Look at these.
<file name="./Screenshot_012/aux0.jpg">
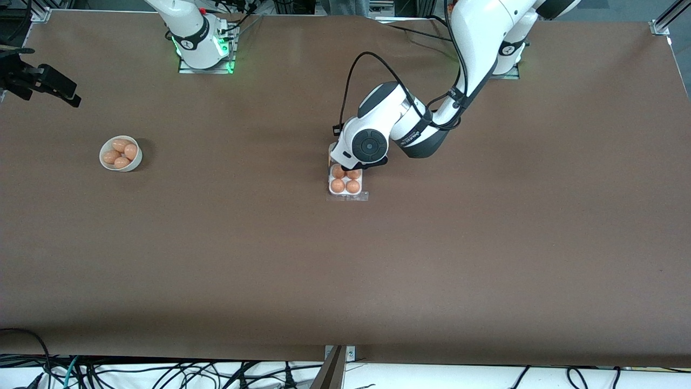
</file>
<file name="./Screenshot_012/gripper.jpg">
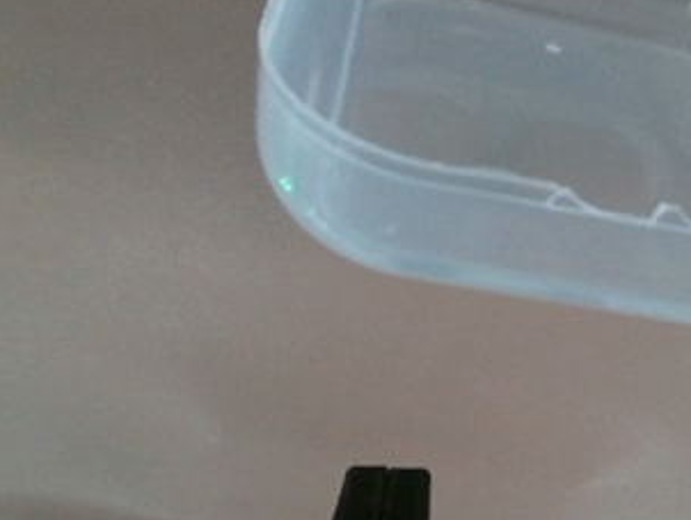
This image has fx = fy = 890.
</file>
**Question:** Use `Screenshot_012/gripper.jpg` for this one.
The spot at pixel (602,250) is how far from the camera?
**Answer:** I'd say 128 mm.

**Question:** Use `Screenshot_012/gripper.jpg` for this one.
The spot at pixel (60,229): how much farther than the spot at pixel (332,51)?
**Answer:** Just about 123 mm.

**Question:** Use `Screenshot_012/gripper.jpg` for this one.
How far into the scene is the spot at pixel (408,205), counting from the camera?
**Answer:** 126 mm, roughly.

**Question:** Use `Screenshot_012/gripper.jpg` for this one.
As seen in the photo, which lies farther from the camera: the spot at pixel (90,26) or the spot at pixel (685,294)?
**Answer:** I think the spot at pixel (90,26).

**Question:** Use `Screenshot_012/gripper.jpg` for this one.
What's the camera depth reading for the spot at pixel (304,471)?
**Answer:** Roughly 432 mm from the viewpoint.

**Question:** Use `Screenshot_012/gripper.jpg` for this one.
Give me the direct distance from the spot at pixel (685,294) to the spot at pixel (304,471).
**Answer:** Somewhere around 320 mm.

